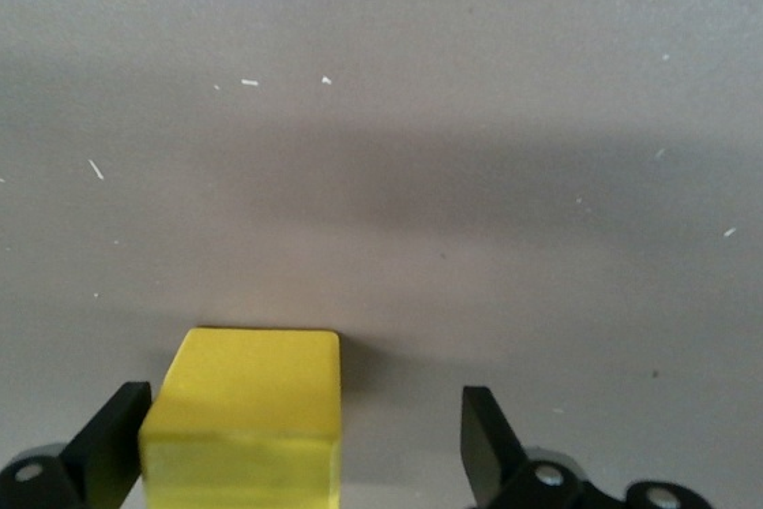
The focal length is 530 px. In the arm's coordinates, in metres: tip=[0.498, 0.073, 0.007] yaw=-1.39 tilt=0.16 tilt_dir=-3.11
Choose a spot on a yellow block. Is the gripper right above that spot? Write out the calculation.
Yellow block: pixel (256, 423)
Where the gripper would land: (312, 399)
Offset right in the image ≈ -0.011 m
Offset up in the image ≈ 0.016 m (measured in the arm's xy plane; from this camera angle, the point appears below the landing spot)
Image right, in the arm's axes = (cos(yaw), sin(yaw)) = (cos(-1.39), sin(-1.39)) = (0.180, -0.984)
Image up, in the arm's axes = (-sin(yaw), cos(yaw)) = (0.984, 0.180)
Move = offset right * image right + offset up * image up = -0.011 * (0.180, -0.984) + 0.016 * (0.984, 0.180) = (0.014, 0.014) m
Target = tip + move = (0.498, 0.073) + (0.014, 0.014) = (0.512, 0.087) m
Distance to move = sqrt(0.014^2 + 0.014^2) = 0.01980 m
Lined up (within 0.02 m)? 0.01980 < 0.02, so yes
